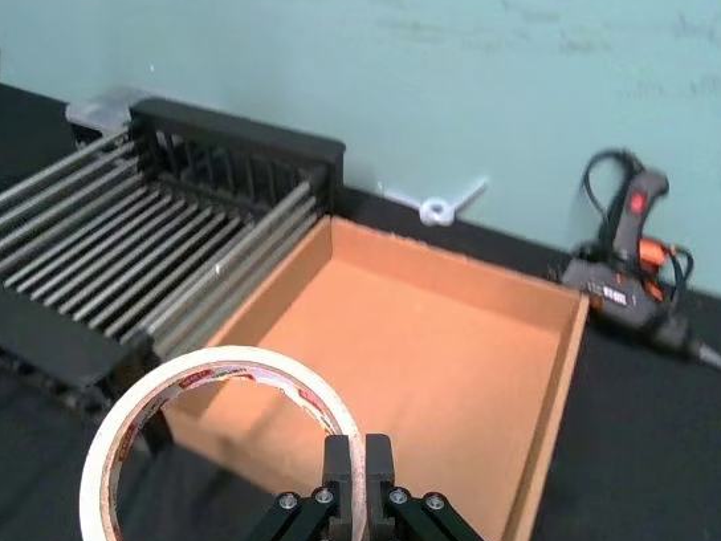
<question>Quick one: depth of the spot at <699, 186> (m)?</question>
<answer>Approximately 0.372 metres</answer>
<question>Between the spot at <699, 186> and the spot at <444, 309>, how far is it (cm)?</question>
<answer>Approximately 19.5 centimetres</answer>
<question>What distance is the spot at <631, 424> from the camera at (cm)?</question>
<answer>Approximately 32.2 centimetres</answer>
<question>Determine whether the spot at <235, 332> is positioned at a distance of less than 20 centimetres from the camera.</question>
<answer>No</answer>
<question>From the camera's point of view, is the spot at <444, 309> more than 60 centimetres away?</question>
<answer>No</answer>
